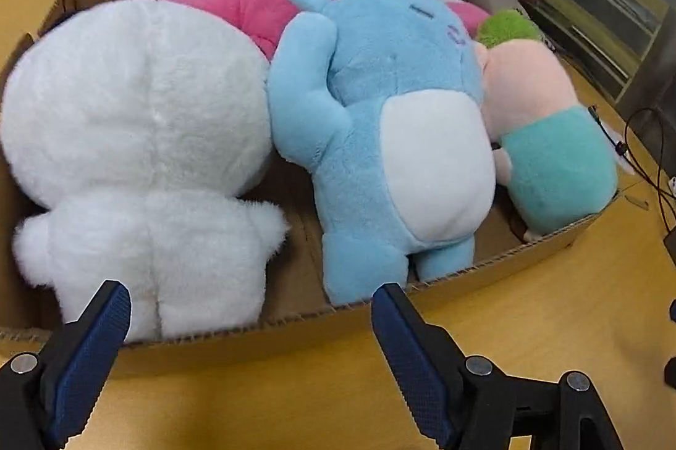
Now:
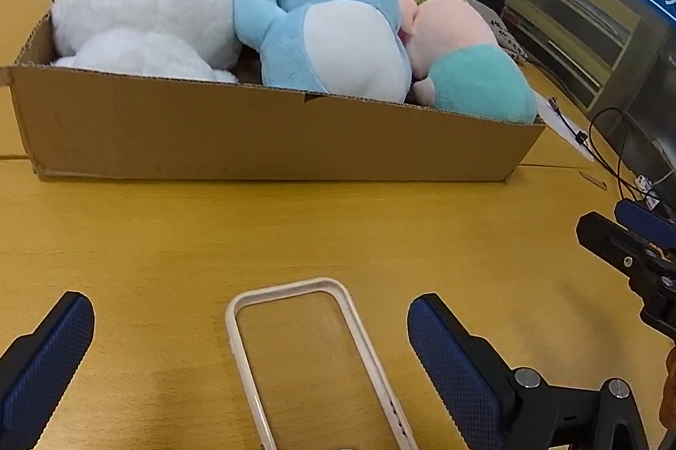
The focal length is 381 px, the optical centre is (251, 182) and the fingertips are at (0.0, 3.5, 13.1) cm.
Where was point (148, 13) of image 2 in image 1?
[143, 163]
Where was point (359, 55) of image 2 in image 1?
[458, 183]
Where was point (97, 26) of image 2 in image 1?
[67, 184]
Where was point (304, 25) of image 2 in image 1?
[381, 141]
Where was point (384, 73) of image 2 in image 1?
[480, 194]
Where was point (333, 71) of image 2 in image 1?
[425, 214]
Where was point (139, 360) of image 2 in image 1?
out of view
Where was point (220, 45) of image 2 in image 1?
[255, 171]
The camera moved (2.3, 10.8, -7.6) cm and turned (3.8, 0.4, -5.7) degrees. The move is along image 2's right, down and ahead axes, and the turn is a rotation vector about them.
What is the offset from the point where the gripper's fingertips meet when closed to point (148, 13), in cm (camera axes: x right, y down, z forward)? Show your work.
Match in image 1: (143, 163)
Lens distortion: too large to triangulate
Depth by eye ≈ 22.5 cm
Right of the camera ≈ -6.7 cm
Down from the camera ≈ -11.1 cm
From the fingertips = (right, down, depth) - fingertips = (-6.7, -11.1, 22.5) - (0.0, 3.5, 13.1) = (-6.7, -14.6, 9.4) cm
Is that point where the fingertips would close? no
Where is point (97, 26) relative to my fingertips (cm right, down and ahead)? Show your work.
Match in image 1: (67, 184)
Lens distortion: too large to triangulate
Depth by eye ≈ 22.5 cm
Right of the camera ≈ -10.3 cm
Down from the camera ≈ -10.5 cm
From the fingertips = (right, down, depth) - fingertips = (-10.3, -10.5, 22.5) - (0.0, 3.5, 13.1) = (-10.3, -14.0, 9.4) cm
Is that point where the fingertips would close? no
